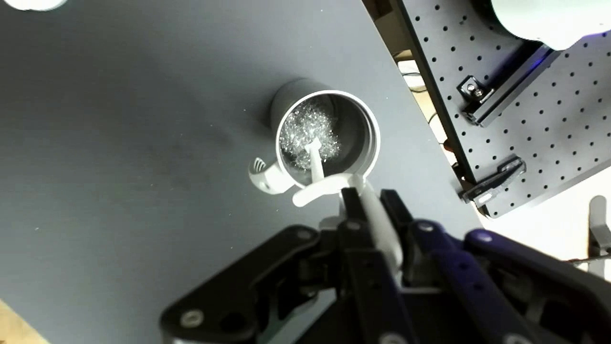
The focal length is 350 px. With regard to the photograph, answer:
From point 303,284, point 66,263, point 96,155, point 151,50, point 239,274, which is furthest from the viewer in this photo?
point 66,263

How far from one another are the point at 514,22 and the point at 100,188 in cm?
60.6

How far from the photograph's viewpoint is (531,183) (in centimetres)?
56.5

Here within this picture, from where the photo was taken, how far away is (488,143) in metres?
0.539

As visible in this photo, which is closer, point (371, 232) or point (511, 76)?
point (371, 232)

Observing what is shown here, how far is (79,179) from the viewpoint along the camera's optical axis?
49.9 cm

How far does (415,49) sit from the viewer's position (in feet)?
1.659

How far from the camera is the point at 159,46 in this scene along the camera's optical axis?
1.503ft

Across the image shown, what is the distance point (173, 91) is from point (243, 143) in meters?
0.117

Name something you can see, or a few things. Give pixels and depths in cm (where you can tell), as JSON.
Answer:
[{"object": "white brush", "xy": [324, 187]}, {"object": "perforated panel", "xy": [525, 110], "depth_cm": 53.0}]

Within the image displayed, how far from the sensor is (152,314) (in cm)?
57.2

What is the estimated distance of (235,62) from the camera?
0.472 meters

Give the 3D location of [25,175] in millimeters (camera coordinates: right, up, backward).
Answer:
(-394, -2, -490)

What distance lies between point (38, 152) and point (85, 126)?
0.075 meters

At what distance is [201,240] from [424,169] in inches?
14.19

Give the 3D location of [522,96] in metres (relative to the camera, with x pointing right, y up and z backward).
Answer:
(0.322, 0.115, -0.523)

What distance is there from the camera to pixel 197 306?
0.286 feet

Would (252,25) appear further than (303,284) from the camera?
Yes
